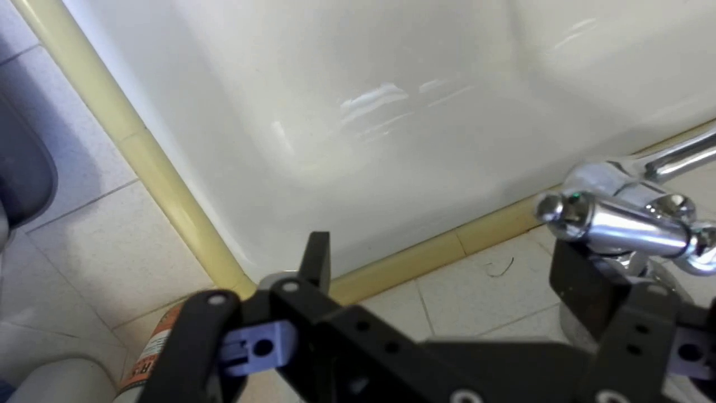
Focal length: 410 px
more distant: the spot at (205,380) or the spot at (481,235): spot at (481,235)
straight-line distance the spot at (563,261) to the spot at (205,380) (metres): 0.126
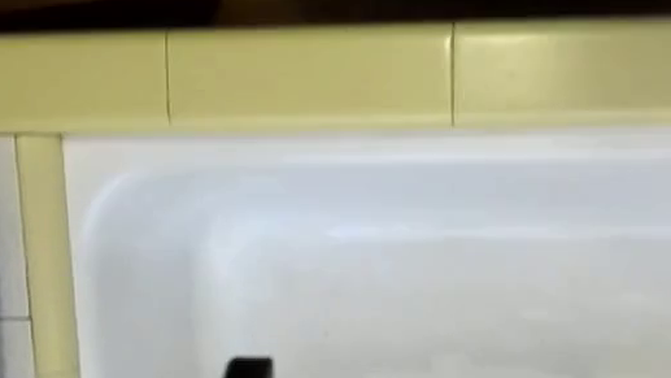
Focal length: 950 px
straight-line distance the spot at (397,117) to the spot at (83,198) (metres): 0.194
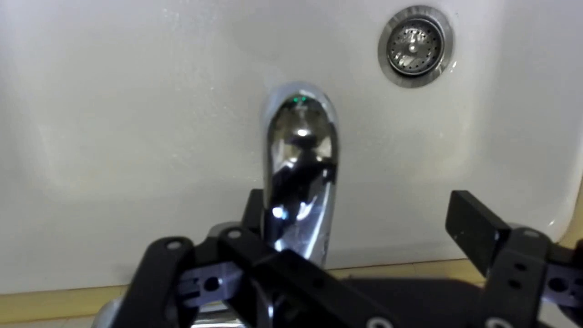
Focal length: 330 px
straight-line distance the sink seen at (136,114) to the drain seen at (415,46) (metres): 0.406
